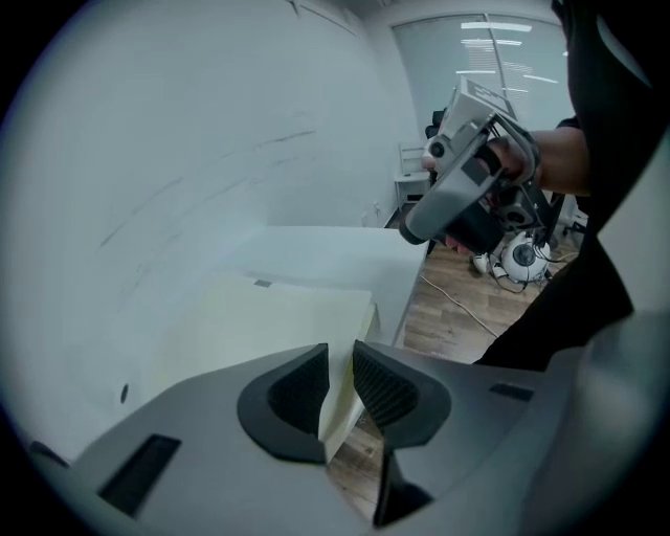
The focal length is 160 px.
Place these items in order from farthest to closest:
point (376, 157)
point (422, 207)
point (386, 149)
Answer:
1. point (386, 149)
2. point (376, 157)
3. point (422, 207)

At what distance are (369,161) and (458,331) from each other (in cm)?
140.0

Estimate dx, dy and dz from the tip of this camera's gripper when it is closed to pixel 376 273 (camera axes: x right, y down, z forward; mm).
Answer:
(57, -41, 144)

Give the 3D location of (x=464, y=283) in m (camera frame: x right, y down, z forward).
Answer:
(0.890, 0.118, 0.927)

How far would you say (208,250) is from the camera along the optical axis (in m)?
0.46

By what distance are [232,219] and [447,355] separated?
117.1cm

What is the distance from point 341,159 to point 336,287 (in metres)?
0.99

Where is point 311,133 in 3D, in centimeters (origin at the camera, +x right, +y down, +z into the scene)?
(-13.4, -70.8, 69.1)

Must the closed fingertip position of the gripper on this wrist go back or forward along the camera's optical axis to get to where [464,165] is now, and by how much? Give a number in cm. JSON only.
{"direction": "back", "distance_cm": 2.9}

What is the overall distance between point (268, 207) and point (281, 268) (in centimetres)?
40.0

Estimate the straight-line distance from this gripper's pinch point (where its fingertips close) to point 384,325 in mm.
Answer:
92

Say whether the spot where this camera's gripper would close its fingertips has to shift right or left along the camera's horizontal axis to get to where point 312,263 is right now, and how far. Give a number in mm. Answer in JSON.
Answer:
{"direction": "left", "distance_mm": 59}

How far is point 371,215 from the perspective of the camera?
1.36 m

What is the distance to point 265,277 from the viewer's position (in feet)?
1.14

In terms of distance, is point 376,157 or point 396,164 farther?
point 396,164

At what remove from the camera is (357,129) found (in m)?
0.98

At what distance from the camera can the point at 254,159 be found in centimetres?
51.8

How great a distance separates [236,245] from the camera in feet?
1.77

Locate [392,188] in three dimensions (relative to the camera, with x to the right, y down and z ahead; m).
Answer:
(0.640, -0.897, 1.670)

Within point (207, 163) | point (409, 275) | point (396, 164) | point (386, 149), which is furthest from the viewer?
point (396, 164)

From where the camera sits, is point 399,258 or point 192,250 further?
point 192,250

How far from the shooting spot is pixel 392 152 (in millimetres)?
1540

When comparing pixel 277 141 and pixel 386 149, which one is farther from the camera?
pixel 386 149

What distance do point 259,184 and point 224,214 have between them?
0.18m

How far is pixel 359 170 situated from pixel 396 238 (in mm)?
1046

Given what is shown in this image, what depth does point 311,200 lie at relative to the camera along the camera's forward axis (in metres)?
0.80

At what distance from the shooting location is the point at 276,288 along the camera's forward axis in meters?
0.21
